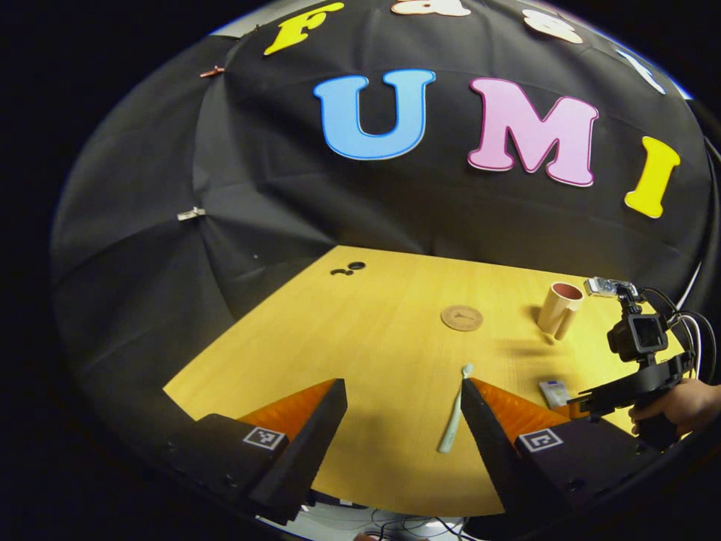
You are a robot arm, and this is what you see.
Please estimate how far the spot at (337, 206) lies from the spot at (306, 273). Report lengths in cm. 24.4
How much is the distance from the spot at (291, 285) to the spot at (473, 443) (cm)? 57.4
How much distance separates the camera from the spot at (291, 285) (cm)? 63.4
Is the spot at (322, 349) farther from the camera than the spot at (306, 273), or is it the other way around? spot at (306, 273)
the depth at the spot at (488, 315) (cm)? 46.0
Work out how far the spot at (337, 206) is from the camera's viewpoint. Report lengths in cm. 71.1
